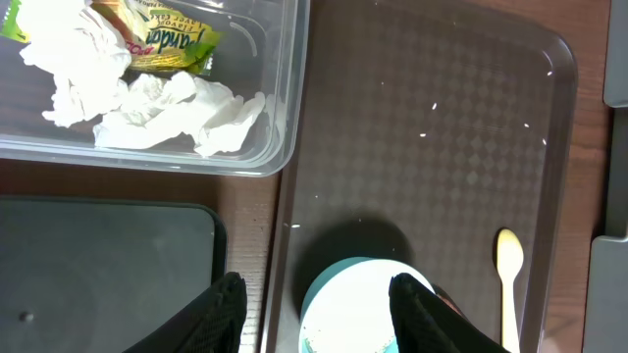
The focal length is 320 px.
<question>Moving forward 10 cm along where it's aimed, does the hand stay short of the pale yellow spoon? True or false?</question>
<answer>true</answer>
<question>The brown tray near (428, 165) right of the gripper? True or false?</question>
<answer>true</answer>
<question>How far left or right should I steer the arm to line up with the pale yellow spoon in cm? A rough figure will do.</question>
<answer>right by 20 cm</answer>
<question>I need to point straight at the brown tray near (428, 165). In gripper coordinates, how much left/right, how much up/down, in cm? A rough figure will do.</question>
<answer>right by 11 cm / down by 5 cm</answer>
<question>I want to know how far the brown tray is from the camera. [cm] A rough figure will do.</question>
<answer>31 cm</answer>
